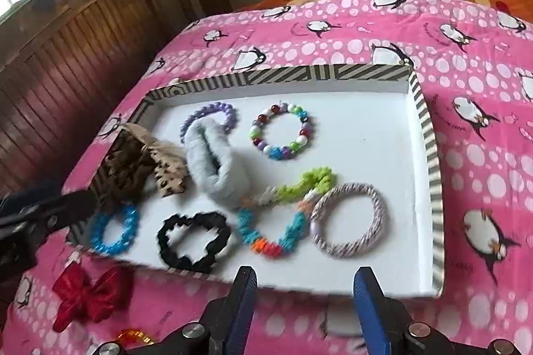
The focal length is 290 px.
Starting at the grey scrunchie at x=218, y=172 in the picture, which horizontal direction leads toward the red bow at x=85, y=299, right or left?
=> left
If this photo were rotated 90 degrees clockwise, would the red bow at x=85, y=299 be above or below the black scrunchie at x=204, y=219?
=> above
Would the red bow at x=85, y=299 have a bigger row number than the black scrunchie at x=204, y=219 in an image array where row 0 is the top?
=> yes
